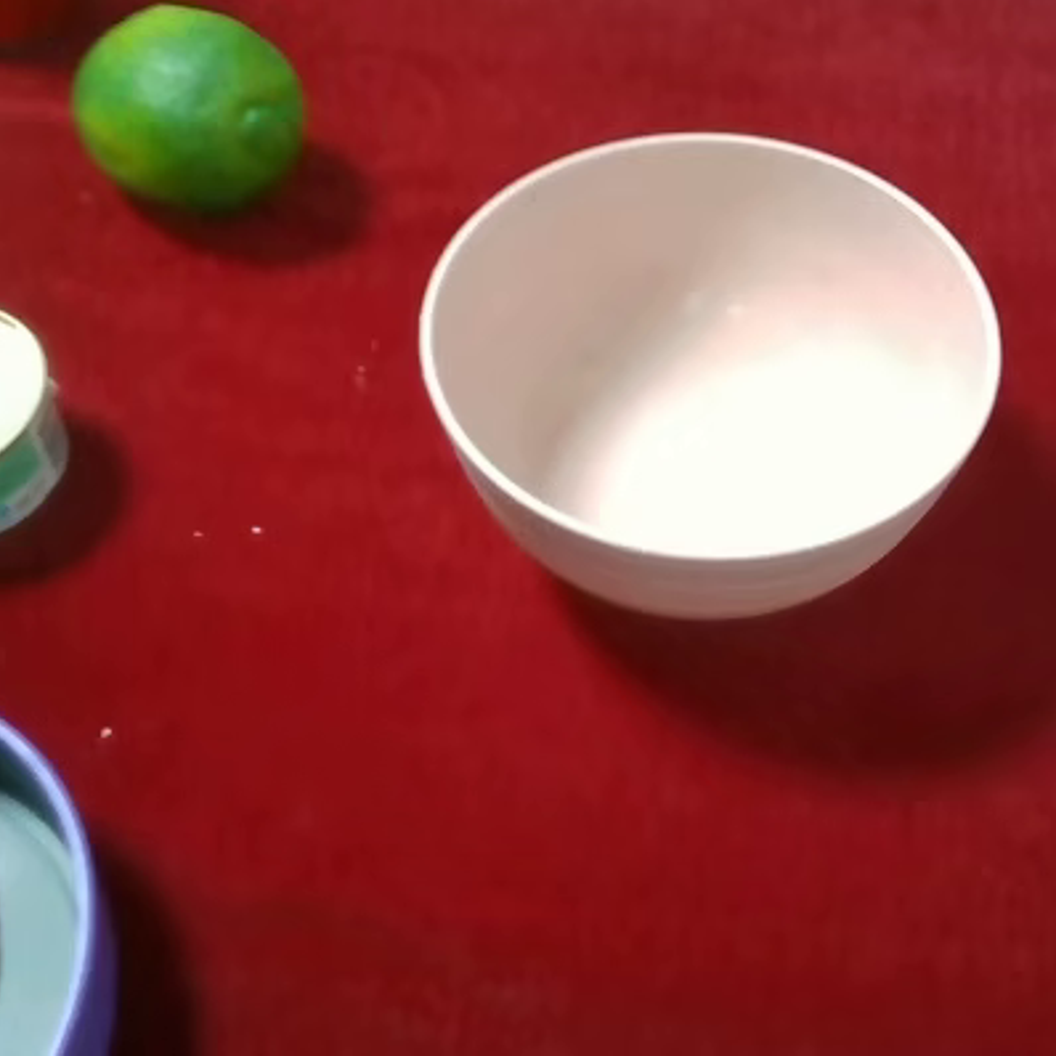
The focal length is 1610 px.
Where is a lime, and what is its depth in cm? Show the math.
Location: (189, 102)
Edges: (76, 83), (301, 133)
Size in pixels = sqrt((301 - 76)^2 + (133 - 83)^2) = 230 px
Actual size ≈ 7.2 cm
Depth = focal length * actual size / size in pixels = 1610 * 7.2 / 230 = 50.4 cm
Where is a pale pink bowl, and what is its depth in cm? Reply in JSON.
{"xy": [712, 354], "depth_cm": 48.6}
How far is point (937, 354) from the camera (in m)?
0.436
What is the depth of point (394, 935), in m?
0.385
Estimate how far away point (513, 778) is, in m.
0.411
